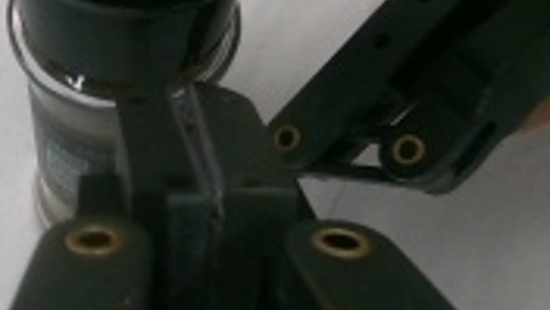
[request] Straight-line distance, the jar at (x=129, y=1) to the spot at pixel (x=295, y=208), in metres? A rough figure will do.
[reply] Approx. 0.04m.
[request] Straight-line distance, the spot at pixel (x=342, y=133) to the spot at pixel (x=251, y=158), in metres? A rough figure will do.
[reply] Approx. 0.04m.
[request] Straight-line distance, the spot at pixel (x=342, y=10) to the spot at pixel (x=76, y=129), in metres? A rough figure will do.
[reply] Approx. 0.14m.
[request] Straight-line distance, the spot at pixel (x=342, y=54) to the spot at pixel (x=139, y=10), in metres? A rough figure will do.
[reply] Approx. 0.04m.
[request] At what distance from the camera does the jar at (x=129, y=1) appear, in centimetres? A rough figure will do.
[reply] Approx. 9cm.
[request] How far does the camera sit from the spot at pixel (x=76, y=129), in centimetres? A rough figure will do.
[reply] Approx. 12cm.
